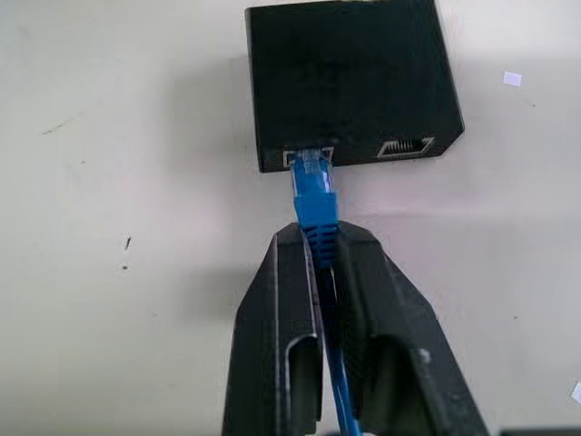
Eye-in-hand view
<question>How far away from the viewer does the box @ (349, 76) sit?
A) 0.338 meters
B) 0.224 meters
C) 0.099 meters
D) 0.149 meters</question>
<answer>C</answer>
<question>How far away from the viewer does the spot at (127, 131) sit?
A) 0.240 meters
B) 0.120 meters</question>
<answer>B</answer>
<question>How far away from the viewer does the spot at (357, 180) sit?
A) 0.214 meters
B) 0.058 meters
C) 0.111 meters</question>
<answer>C</answer>
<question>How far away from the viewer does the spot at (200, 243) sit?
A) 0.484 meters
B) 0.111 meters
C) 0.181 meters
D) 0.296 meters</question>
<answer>B</answer>
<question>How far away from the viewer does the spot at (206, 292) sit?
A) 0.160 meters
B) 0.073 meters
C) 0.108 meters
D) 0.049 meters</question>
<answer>C</answer>
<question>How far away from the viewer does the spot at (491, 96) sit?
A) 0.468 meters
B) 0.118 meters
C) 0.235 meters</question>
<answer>B</answer>
